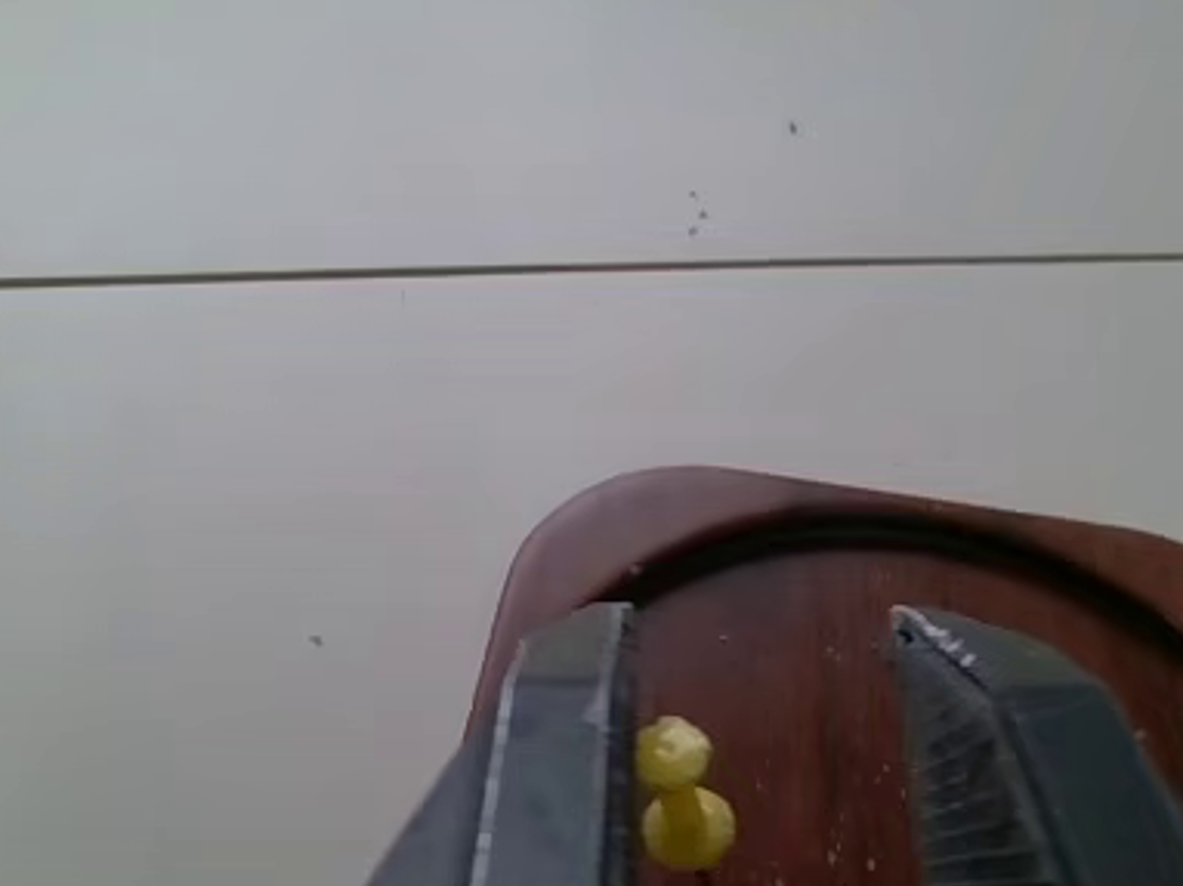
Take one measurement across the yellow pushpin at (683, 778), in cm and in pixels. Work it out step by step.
Physical span ≈ 1.6 cm
Endpoints: (678, 716), (692, 870)
Apparent span = sqrt((692 - 678)^2 + (870 - 716)^2) = 155 px
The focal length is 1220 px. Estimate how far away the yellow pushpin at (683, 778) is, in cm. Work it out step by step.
Depth = focal length * physical span / apparent span = 1220 * 1.6 / 155 = 12.6 cm
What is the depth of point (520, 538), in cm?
16.3
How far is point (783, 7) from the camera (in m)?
0.244
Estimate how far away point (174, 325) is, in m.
0.184
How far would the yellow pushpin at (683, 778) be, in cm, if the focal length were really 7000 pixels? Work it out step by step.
Depth = focal length * physical span / apparent span = 7000 * 1.6 / 155 = 72.3 cm
